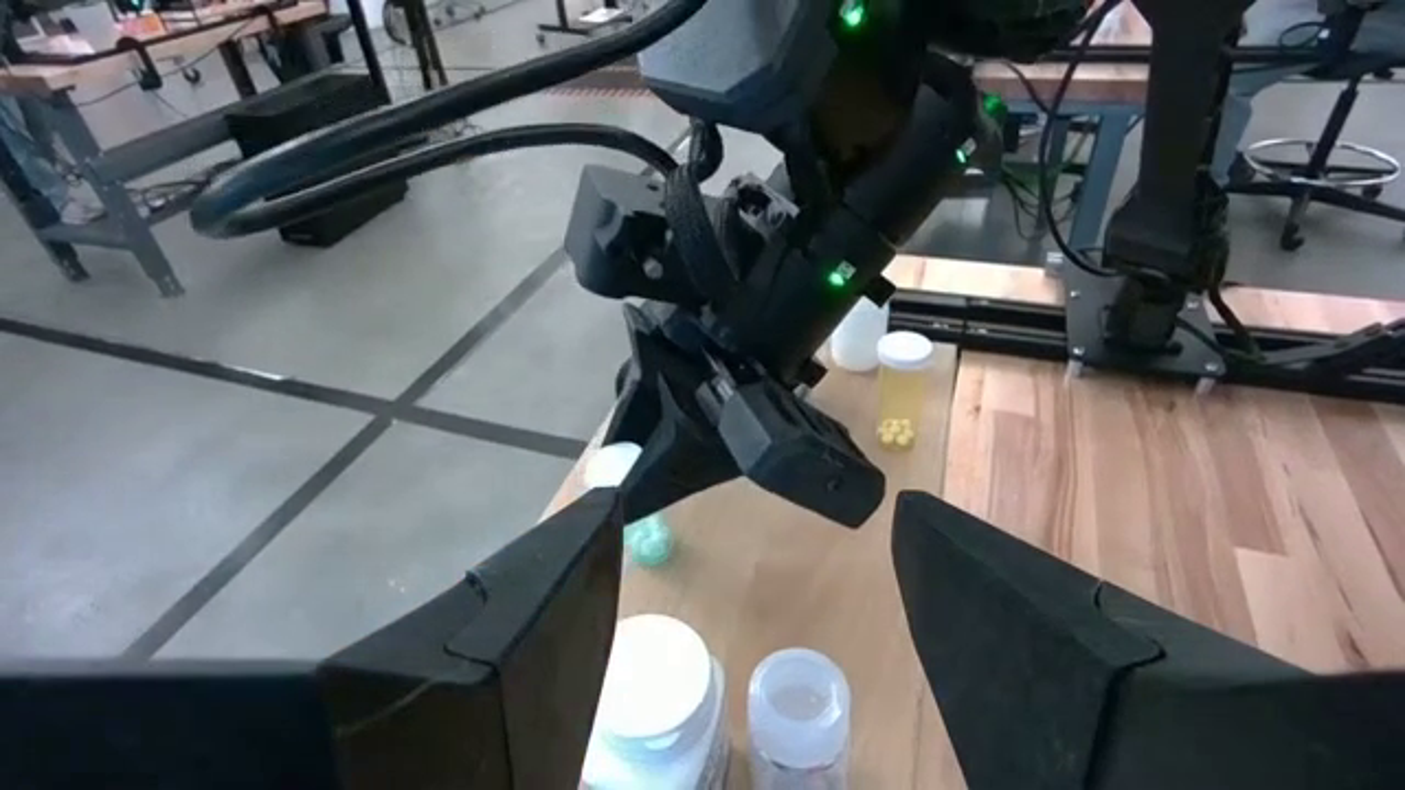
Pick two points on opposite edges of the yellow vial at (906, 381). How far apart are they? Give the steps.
True size ≈ 6.5 cm
Opposite edges: (906, 332), (906, 448)
Size in the image = 448 − 332 = 116 px
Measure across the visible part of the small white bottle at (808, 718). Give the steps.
True size ≈ 3.1 cm
Opposite edges: (749, 718), (848, 718)
Size in the image = 848 − 749 = 99 px
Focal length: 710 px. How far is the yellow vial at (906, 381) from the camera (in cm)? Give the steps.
Depth = focal length × true size / size in the image = 710 × 6.5 / 116 = 39.8 cm
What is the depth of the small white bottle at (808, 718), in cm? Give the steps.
Depth = focal length × true size / size in the image = 710 × 3.1 / 99 = 22.2 cm
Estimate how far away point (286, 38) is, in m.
3.389
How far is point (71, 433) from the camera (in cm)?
210.3
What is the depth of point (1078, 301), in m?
0.709
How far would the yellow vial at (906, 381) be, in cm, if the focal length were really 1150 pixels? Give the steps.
Depth = focal length × true size / size in the image = 1150 × 6.5 / 116 = 64.4 cm
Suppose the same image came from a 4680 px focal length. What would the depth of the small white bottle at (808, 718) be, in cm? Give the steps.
Depth = focal length × true size / size in the image = 4680 × 3.1 / 99 = 146.5 cm
